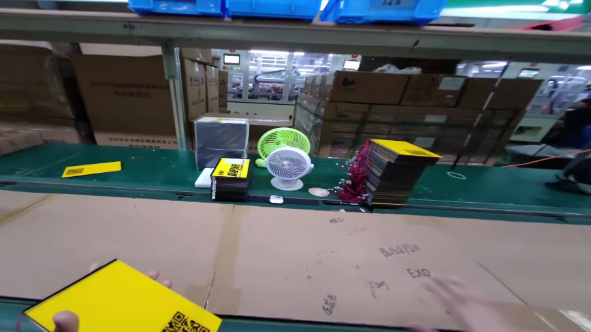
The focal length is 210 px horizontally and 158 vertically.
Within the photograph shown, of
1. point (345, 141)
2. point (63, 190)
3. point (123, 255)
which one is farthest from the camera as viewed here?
point (345, 141)

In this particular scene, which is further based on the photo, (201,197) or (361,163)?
(361,163)

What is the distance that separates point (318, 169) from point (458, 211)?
49.7cm

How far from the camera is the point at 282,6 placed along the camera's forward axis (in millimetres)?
468

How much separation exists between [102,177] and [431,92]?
1.516 meters

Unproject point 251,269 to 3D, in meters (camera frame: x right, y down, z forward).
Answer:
(-0.092, 0.278, 0.456)

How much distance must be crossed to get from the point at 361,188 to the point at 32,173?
48.77 inches

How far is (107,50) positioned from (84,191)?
0.910 meters

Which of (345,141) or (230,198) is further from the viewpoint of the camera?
(345,141)

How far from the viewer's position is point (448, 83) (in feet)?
3.613

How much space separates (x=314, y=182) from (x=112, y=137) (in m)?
1.190

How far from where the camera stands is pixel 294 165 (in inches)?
28.15

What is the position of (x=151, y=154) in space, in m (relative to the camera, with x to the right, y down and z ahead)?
(-0.719, -0.077, 0.967)

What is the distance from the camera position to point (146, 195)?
650 millimetres

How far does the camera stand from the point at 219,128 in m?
0.731

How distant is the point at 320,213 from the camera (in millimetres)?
687

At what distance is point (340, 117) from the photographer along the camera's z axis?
112.7cm

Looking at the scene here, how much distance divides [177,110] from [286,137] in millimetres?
569

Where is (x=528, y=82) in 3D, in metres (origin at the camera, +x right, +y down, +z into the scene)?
(1.115, -0.548, 1.208)

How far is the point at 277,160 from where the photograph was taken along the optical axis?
71.9 centimetres

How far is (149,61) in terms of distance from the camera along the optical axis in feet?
2.756

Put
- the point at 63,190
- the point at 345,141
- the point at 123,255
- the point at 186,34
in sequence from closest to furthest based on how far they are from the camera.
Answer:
1. the point at 123,255
2. the point at 186,34
3. the point at 63,190
4. the point at 345,141
